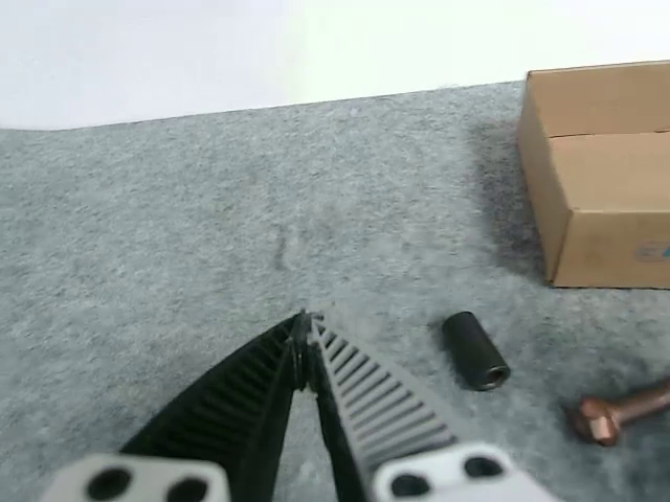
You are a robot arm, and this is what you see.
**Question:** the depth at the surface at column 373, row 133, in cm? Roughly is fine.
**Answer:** It's about 38 cm away.

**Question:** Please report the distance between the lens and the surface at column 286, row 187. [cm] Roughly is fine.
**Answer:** That's 35 cm.

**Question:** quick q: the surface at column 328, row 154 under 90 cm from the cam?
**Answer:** Yes

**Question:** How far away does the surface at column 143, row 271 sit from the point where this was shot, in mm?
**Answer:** That's 302 mm.

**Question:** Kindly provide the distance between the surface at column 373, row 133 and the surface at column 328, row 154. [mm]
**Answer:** 43 mm or so.

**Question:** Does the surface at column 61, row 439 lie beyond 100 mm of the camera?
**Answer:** Yes

